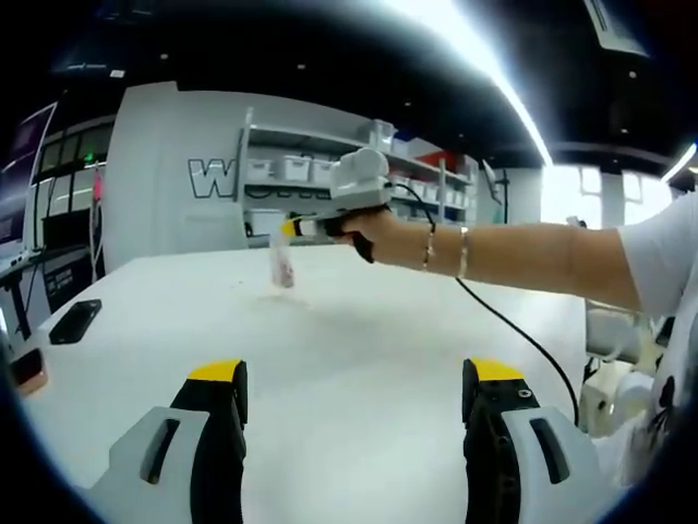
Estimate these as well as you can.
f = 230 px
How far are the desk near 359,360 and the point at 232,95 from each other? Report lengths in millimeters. The distance is about 3458 millimeters.
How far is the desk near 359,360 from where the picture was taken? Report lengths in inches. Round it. 10 inches, roughly.
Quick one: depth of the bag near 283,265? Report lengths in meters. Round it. Maybe 0.38 meters.
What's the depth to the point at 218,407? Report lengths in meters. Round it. Its depth is about 0.06 meters.
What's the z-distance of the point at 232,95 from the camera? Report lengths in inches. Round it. It's roughly 85 inches from the lens.
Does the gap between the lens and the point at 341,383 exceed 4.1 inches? Yes.
